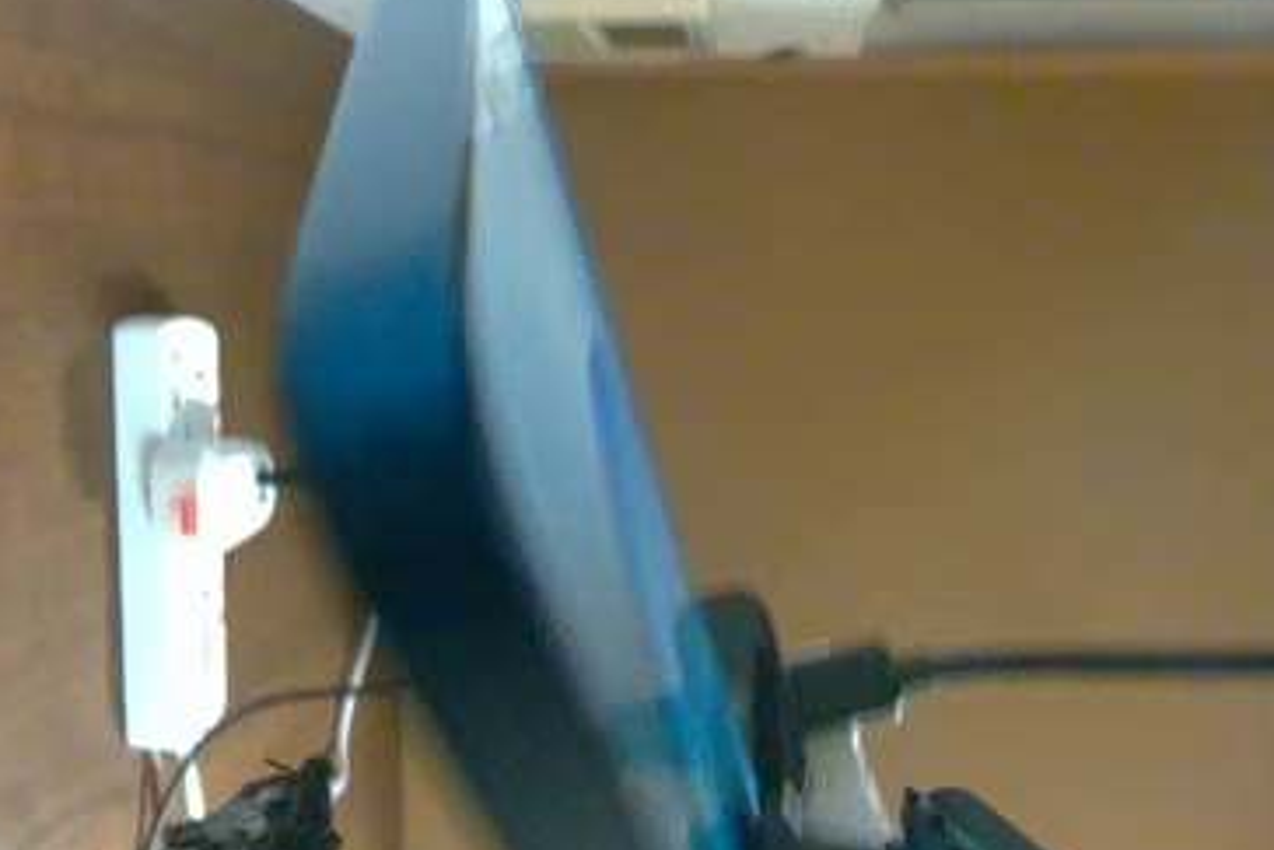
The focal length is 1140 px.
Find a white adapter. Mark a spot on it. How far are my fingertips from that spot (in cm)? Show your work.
Where the fingertips would meet: pixel (624, 841), depth ≈ 9.5 cm
White adapter: pixel (194, 491), depth ≈ 51.3 cm
Forward = object depth - fingertip depth = 51.3 - 9.5 = 41.8 cm
Right of the fingertips ≈ -19.9 cm
Down from the fingertips ≈ -1.0 cm
Distance = √(forward² + right² + down²) = √(41.8² + (-19.9)² + (-1.0)²) = 46.3 cm
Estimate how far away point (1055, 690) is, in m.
0.880
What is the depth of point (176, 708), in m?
0.549
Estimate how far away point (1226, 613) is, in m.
0.859
